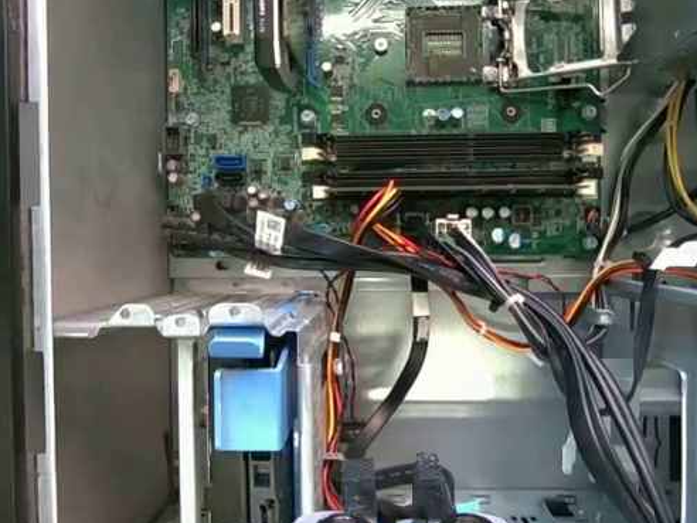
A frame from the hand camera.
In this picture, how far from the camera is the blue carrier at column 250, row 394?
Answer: ~18.1 centimeters
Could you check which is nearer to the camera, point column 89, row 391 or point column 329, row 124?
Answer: point column 89, row 391
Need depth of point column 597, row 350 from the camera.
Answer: ~28.2 centimeters
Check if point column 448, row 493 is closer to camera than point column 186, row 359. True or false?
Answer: true
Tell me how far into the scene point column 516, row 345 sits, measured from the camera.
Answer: ~30.9 centimeters
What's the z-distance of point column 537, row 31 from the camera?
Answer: ~30.4 centimeters
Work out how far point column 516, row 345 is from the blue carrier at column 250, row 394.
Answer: ~17.9 centimeters
